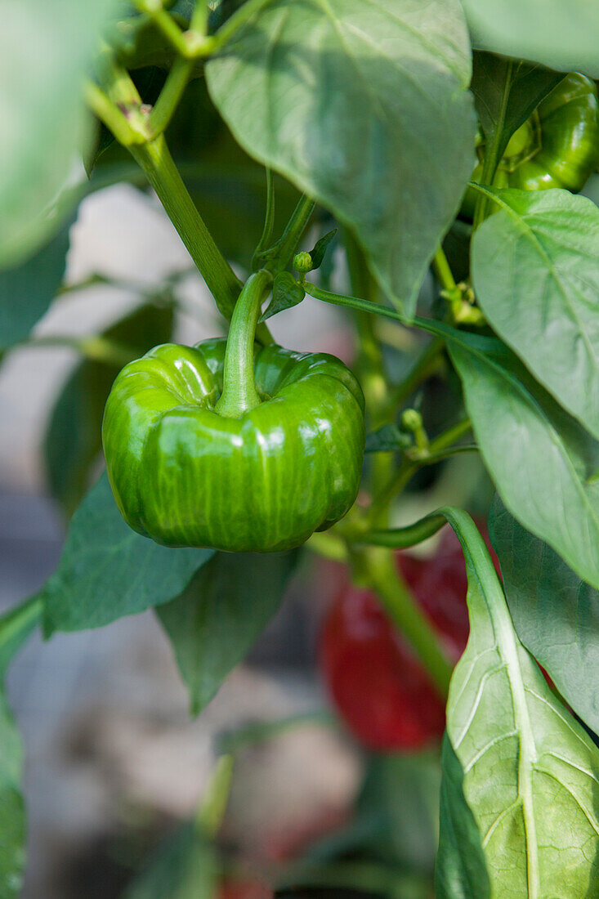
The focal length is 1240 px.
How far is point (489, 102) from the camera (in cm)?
35.1
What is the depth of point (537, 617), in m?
0.356
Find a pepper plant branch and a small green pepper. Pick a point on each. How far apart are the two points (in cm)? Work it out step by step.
Pepper plant branch: pixel (172, 199), depth ≈ 34.1 cm
Small green pepper: pixel (234, 439), depth ≈ 32.5 cm
Gap in the image plane ≈ 6.8 cm
Depth gap = 34.1 − 32.5 = 1.6 cm
Total distance = √(gap in the image plane² + depth gap²) = √(6.8² + 1.6²) = 7.0 cm
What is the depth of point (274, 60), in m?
0.311
